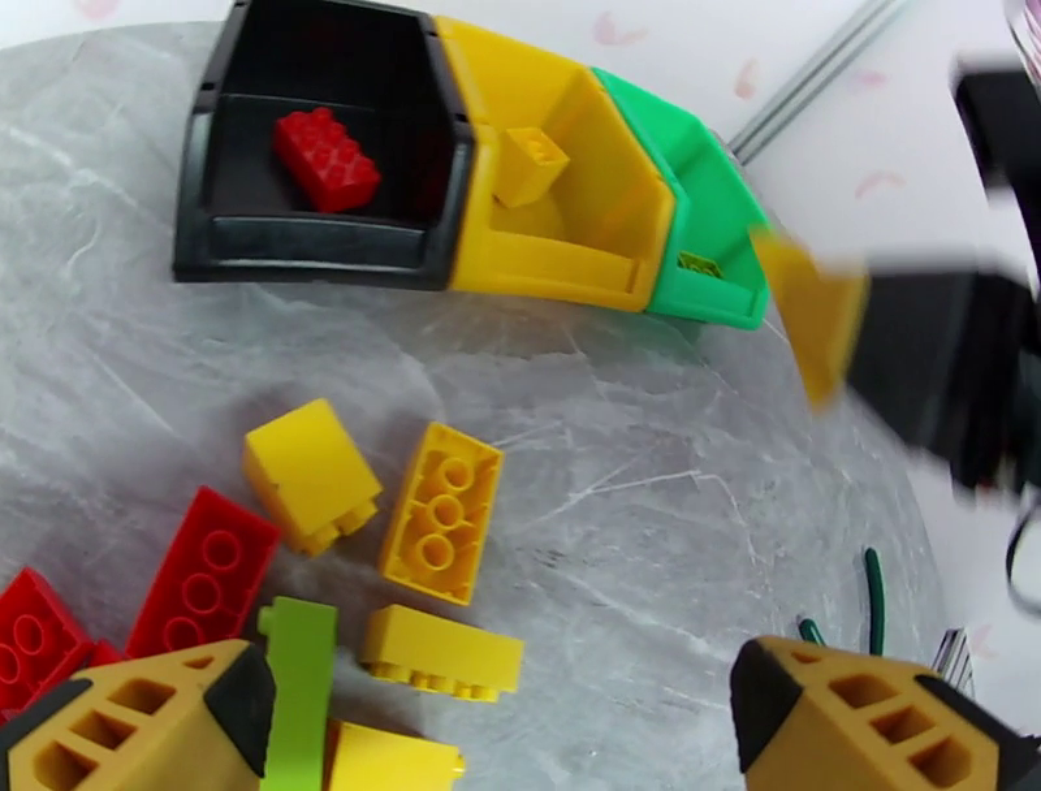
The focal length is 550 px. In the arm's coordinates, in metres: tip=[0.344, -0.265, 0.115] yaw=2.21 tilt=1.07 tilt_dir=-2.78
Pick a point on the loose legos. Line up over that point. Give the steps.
Loose legos: pixel (443, 514)
Spot straight below the gripper: (387, 681)
Gap right in the image ~ 0.021 m
Gap up in the image ~ 0.064 m
Image right, in the arm's axes = (cos(yaw), sin(yaw)) = (cos(2.21), sin(2.21)) = (-0.597, 0.803)
Image up, in the arm's axes = (-sin(yaw), cos(yaw)) = (-0.803, -0.597)
Move = gap right * image right + gap up * image up = 0.021 * (-0.597, 0.803) + 0.064 * (-0.803, -0.597) = (-0.064, -0.021) m
Goal = tip + move = (0.344, -0.265) + (-0.064, -0.021) = (0.280, -0.286) m
Length of the move = sqrt((-0.064)**2 + (-0.021)**2) = 0.067 m
Already lined up (within 0.02 m)? 0.067 >= 0.02, so no
